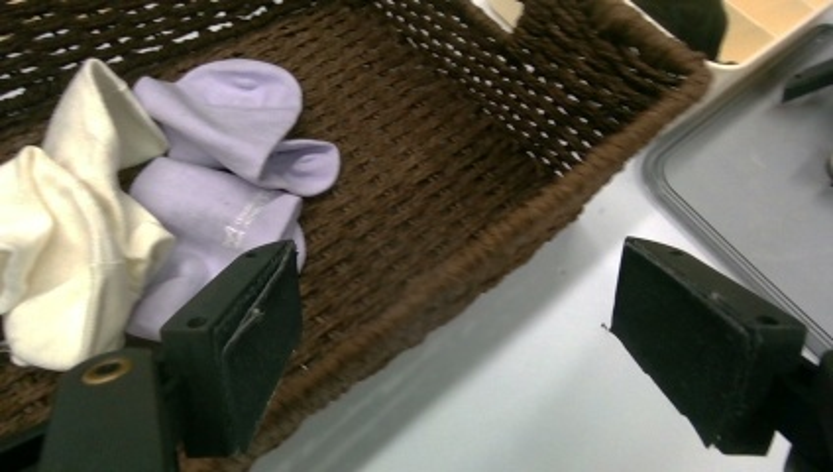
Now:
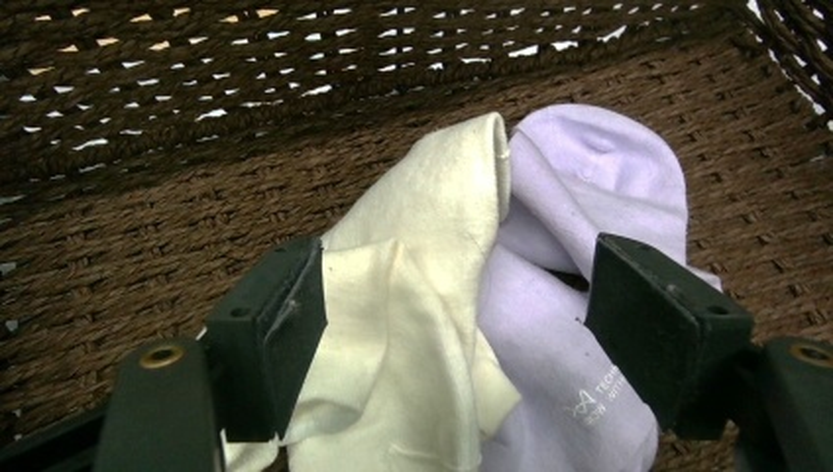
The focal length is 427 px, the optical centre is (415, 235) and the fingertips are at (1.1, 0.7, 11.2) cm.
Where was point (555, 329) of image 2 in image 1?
[202, 195]
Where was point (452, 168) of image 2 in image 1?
[73, 99]
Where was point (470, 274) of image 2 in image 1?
[99, 159]
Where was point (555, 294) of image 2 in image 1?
[201, 175]
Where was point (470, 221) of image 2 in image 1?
[90, 127]
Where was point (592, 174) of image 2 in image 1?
[240, 102]
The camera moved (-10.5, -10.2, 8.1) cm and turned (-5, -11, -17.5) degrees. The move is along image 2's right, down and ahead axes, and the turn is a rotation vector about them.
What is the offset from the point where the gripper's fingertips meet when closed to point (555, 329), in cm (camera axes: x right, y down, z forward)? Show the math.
In image 1: (202, 195)
Lens distortion: small
Without the rotation = (202, 195) rotated by (5, 11, 17.5) degrees = (318, 114)
Shift in x = 318 - 555 = -237 px
Pixels from centre = 318 - 415 = -97 px
Depth = (focal length * move right - pixels from centre * move ahead) / shift = (427 * (-10.5) - (-97) * 8.1) / (-237) = (-4483.5 - (-785.7)) / (-237) = -3697.8 / (-237) = 15.6 cm
Right of the camera = (x - centre x) * depth / focal length = (555 - 415) * 15.6 / 427 = 5.1 cm
Down from the camera = (y - centre y) * depth / focal length = (329 - 235) * 15.6 / 427 = 3.4 cm
Offset = (right, down, depth) - fingertips = (5.1, 3.4, 15.6) - (1.1, 0.7, 11.2) = (4.0, 2.7, 4.4) cm
Would the fingertips close on that exact spot? no
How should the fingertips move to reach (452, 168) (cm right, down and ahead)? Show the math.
In image 1: (73, 99)
Lens distortion: small
Without the rotation = (73, 99) rotated by (5, 11, 17.5) degrees = (235, -4)
Shift in x = 235 - 452 = -217 px
Pixels from centre = 235 - 415 = -180 px
Depth = (focal length * move right - pixels from centre * move ahead) / shift = (427 * (-10.5) - (-180) * 8.1) / (-217) = (-4483.5 - (-1458)) / (-217) = -3025.5 / (-217) = 13.9 cm
Right of the camera = (x - centre x) * depth / focal length = (452 - 415) * 13.9 / 427 = 1.2 cm
Down from the camera = (y - centre y) * depth / focal length = (168 - 235) * 13.9 / 427 = -2.2 cm
Offset = (right, down, depth) - fingertips = (1.2, -2.2, 13.9) - (1.1, 0.7, 11.2) = (0.1, -2.9, 2.7) cm
Would the fingertips close on that exact spot? no
